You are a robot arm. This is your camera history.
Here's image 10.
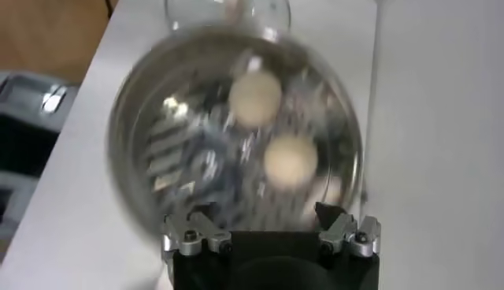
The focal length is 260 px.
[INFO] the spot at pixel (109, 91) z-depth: 48.9 centimetres
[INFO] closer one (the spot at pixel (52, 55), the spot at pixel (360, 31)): the spot at pixel (360, 31)
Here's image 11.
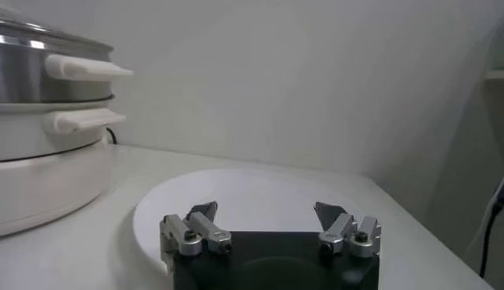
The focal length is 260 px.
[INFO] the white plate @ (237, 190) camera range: 44.6 centimetres
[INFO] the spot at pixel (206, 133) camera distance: 63.6 centimetres
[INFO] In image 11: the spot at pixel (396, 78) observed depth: 59.2 centimetres
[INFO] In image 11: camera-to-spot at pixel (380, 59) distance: 58.1 centimetres
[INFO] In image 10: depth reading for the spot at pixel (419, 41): 51.9 centimetres
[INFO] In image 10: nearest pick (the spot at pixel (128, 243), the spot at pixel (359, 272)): the spot at pixel (359, 272)
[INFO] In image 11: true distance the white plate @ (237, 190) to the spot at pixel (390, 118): 42.0 centimetres
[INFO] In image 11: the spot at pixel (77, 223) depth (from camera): 32.0 centimetres
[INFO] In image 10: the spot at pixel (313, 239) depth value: 15.5 centimetres
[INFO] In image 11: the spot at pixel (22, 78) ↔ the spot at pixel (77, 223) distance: 17.7 centimetres
